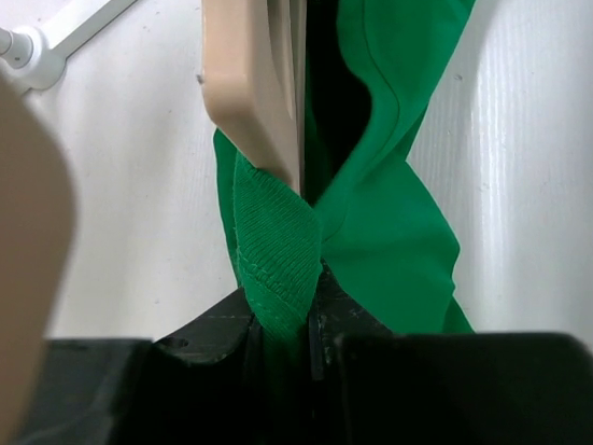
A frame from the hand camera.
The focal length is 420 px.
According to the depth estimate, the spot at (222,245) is 0.361 m from the camera.
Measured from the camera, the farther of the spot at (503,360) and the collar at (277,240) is the collar at (277,240).
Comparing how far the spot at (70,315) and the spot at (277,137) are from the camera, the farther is the spot at (70,315).
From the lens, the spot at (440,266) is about 0.275 m away.
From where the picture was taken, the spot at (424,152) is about 0.314 m away.
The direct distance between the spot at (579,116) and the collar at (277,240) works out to 0.289 m.
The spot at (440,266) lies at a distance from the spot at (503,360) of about 0.256 m.
